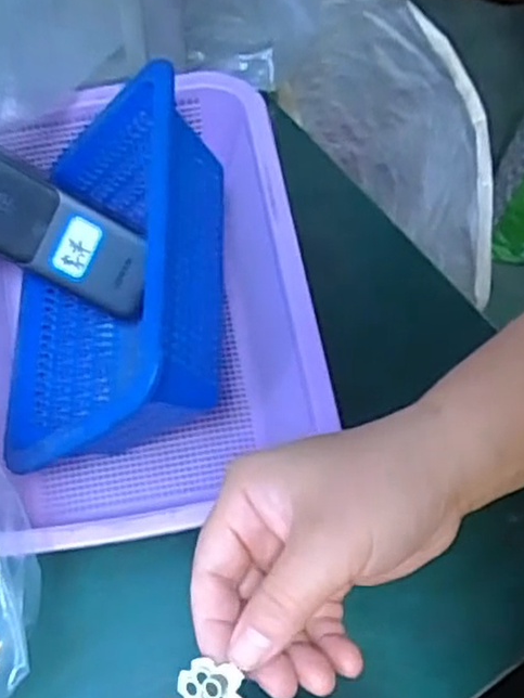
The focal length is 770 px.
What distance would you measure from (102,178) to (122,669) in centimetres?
32.2

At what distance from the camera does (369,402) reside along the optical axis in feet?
1.748

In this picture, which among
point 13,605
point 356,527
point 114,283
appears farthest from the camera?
point 114,283

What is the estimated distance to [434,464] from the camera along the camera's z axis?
10.64 inches

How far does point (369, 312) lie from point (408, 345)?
0.036m

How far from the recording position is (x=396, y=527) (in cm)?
25.4

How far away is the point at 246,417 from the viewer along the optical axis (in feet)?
1.687

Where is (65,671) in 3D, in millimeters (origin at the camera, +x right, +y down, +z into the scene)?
(-115, 190, 420)

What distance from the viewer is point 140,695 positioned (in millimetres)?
420

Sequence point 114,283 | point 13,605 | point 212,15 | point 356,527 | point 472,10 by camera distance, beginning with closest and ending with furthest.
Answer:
point 356,527 < point 13,605 < point 114,283 < point 212,15 < point 472,10

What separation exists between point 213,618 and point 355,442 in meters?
0.082

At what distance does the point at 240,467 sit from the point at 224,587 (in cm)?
4.5

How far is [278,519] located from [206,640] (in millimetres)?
50

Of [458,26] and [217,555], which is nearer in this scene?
[217,555]

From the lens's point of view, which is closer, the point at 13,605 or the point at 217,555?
the point at 217,555

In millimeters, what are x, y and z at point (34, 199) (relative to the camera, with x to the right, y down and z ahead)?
(-137, -86, 474)

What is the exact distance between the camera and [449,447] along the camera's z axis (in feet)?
0.897

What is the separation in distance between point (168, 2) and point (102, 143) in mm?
89

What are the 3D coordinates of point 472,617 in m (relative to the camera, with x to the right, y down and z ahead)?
(0.127, 0.162, 0.451)

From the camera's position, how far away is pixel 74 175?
21.40 inches

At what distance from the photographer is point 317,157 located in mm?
602

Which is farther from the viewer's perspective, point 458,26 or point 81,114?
point 458,26

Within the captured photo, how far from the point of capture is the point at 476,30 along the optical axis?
152.9 centimetres
